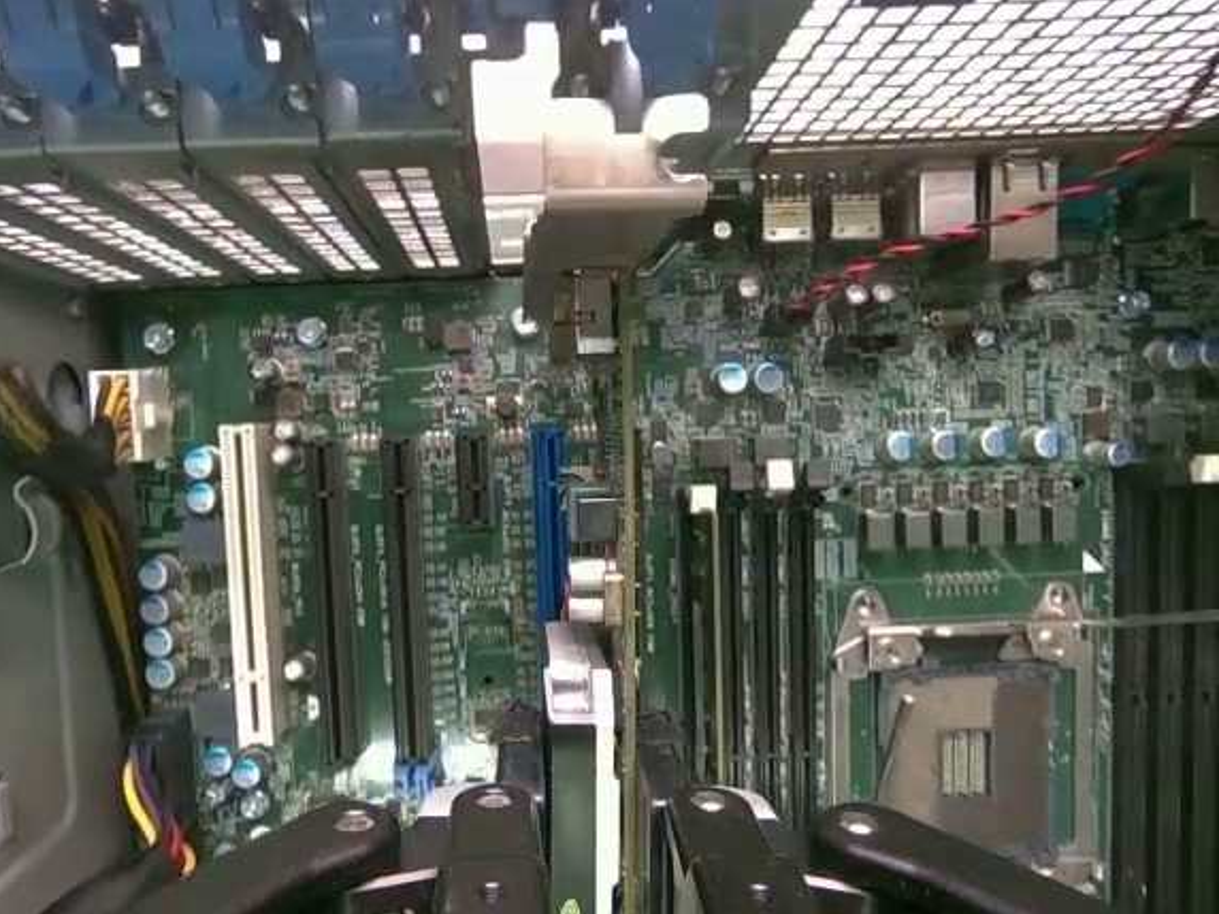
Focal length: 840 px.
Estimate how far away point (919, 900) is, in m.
0.091
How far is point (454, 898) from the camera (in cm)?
8.5
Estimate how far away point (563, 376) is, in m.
0.231
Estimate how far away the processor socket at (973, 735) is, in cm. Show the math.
Physical size ≈ 7.7 cm
Edges: (830, 737), (1094, 734)
Size in the image = √((1094 - 830)² + (737 - 734)²) = 264 px
Depth = focal length × physical size / size in the image = 840 × 7.7 / 264 = 24.5 cm
